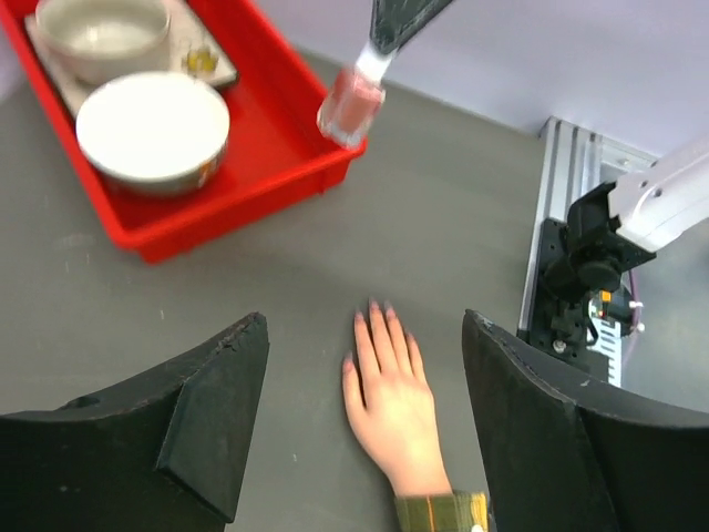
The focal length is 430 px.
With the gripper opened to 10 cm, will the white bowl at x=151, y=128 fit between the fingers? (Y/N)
N.
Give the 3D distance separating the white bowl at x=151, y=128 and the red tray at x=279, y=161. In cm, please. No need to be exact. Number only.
16
